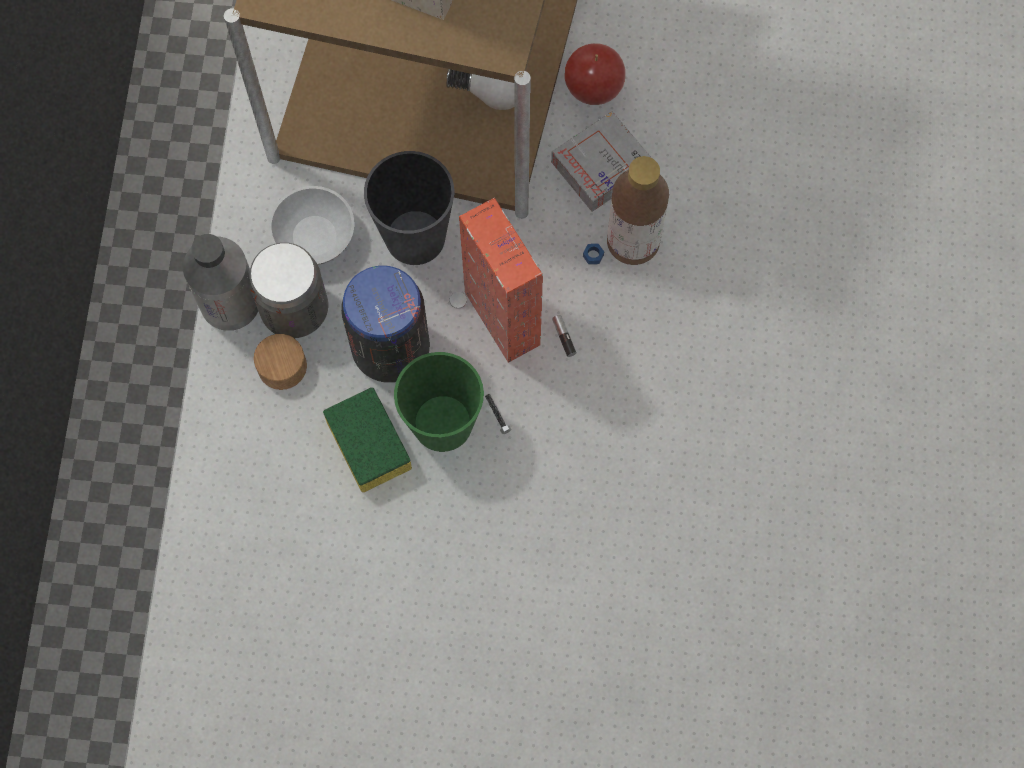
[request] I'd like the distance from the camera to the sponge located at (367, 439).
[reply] 1.72 m.
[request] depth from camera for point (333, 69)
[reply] 1.88 m.
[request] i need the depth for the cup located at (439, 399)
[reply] 1.77 m.
